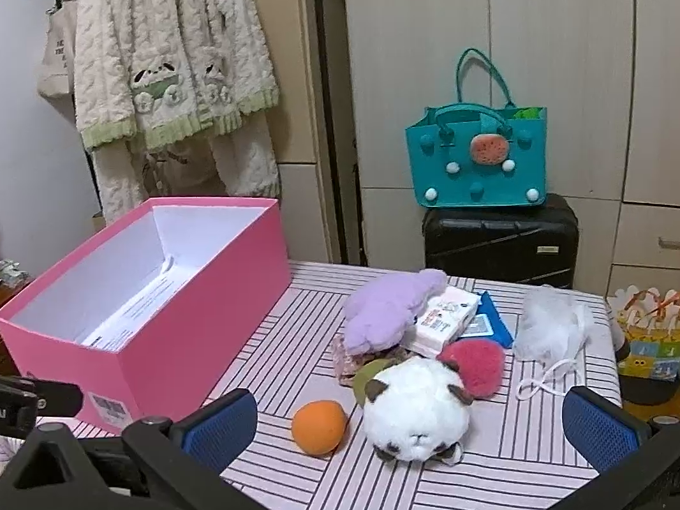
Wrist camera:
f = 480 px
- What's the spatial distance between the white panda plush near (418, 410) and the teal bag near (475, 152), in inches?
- 29.6 inches.
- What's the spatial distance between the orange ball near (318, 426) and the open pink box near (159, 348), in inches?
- 5.5 inches.
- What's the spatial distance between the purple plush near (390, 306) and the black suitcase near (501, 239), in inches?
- 26.1 inches.
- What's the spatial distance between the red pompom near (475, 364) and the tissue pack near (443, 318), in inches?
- 2.5 inches.
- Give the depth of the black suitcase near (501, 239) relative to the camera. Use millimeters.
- 1019 millimeters.
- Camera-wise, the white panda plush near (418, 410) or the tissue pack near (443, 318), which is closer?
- The white panda plush.
